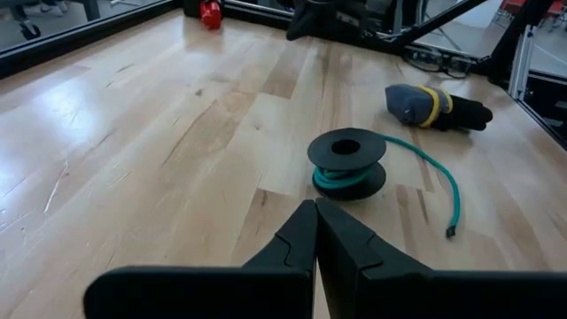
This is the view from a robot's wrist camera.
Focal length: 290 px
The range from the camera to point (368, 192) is 0.26 meters.
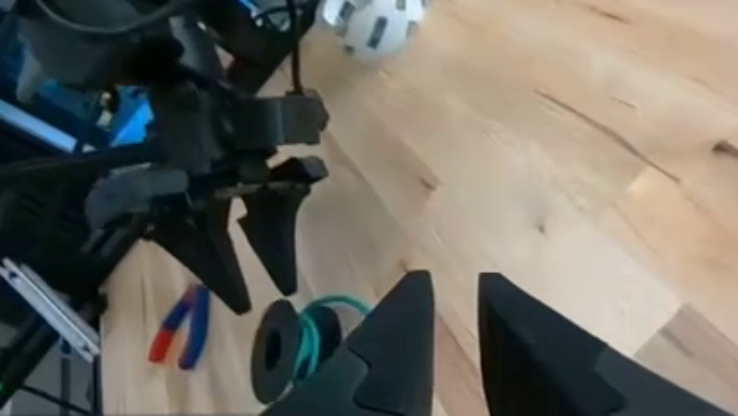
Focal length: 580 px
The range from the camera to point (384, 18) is 0.50 meters.
